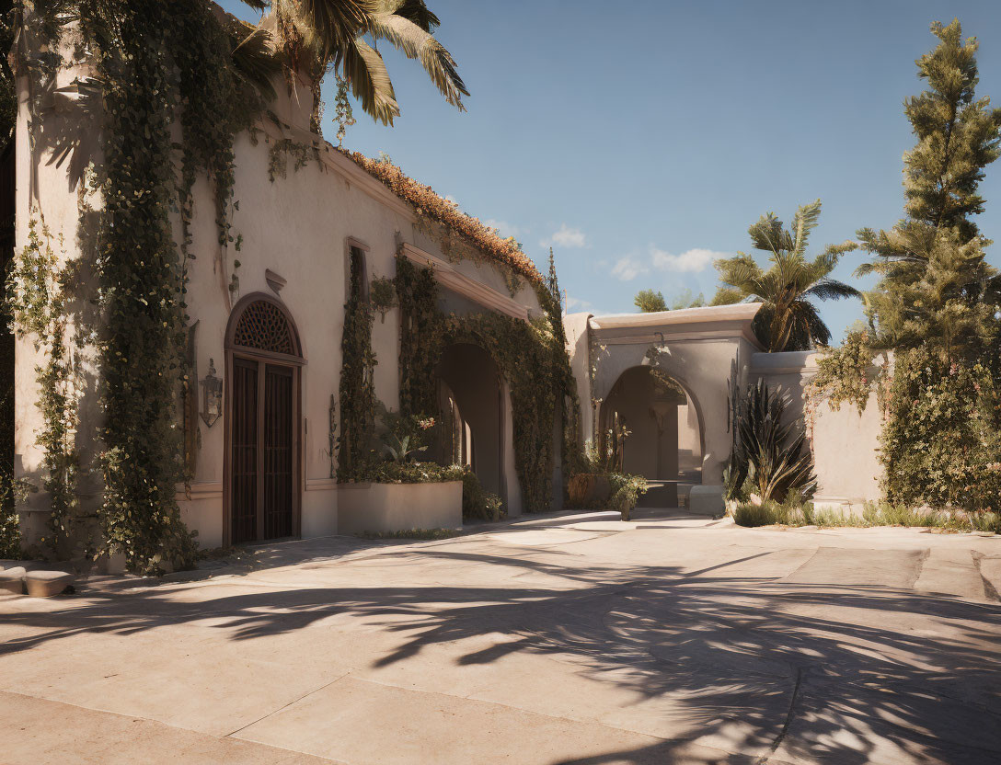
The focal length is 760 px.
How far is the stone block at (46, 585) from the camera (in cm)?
525.0
